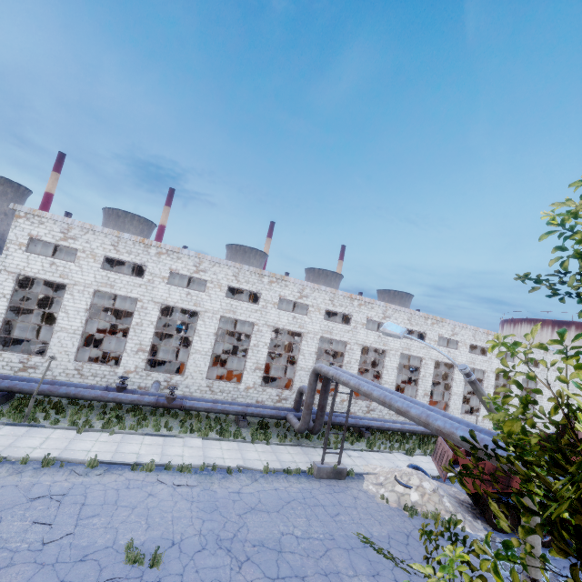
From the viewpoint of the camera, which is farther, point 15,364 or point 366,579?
point 15,364

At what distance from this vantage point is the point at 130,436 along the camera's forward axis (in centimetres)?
1500

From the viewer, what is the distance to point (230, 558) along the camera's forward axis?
29.0 feet

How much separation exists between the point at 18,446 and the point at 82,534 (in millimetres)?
6360

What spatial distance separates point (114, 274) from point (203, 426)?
12.6 meters

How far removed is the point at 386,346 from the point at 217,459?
1931cm

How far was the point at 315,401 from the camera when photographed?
25.8 meters

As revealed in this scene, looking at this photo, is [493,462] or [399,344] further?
[399,344]

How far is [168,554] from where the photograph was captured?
853cm

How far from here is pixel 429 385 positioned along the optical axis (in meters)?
30.1

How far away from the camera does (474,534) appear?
1280 cm

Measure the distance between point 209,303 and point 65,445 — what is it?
12.4 metres

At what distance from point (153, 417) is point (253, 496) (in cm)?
851

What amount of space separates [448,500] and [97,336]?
3427cm

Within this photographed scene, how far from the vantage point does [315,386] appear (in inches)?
714

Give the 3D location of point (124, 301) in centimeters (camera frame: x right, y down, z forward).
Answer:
(-2145, 134, 3741)

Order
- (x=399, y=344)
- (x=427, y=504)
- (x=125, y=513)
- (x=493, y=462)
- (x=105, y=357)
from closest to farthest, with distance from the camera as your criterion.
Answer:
(x=493, y=462) → (x=125, y=513) → (x=427, y=504) → (x=105, y=357) → (x=399, y=344)

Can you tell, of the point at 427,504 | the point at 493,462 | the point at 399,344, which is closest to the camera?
the point at 493,462

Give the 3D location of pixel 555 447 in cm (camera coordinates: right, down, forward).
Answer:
(308, 183, 339)

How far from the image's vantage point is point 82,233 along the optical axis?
2059 cm

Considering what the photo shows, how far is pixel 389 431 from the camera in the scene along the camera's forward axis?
25375 millimetres

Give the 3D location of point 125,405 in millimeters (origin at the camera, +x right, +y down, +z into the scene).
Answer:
(-10821, 7482, 19078)

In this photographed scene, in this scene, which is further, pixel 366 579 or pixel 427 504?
pixel 427 504
